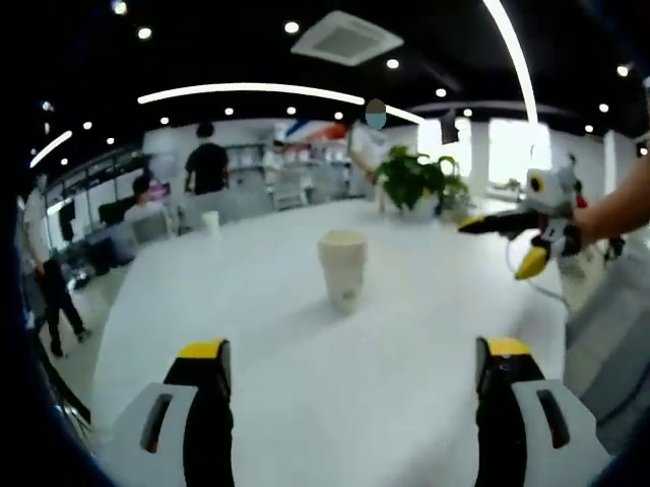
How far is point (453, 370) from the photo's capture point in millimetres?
200

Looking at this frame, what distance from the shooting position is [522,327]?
236 mm

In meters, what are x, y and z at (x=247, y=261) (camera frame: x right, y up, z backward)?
(-0.256, -0.031, -0.516)

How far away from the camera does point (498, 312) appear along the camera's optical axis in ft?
0.923

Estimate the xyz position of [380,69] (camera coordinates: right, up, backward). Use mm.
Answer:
(588, 3144, -2776)

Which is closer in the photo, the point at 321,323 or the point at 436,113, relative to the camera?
the point at 321,323

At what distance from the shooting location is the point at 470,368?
196 mm

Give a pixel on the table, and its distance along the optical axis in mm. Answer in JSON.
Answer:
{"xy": [304, 406], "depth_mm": 172}

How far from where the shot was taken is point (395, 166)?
0.760 meters

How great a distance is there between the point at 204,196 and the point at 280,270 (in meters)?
0.736

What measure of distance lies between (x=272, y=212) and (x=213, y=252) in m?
0.559

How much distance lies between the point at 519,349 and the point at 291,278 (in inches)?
16.05

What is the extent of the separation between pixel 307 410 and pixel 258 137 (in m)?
5.338

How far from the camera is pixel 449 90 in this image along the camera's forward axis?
3.266m

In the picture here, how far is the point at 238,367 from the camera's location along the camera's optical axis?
21.1cm

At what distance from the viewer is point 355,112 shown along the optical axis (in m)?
5.542

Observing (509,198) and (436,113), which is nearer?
(509,198)

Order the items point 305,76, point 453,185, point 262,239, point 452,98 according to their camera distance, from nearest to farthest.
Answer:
point 262,239 < point 453,185 < point 305,76 < point 452,98
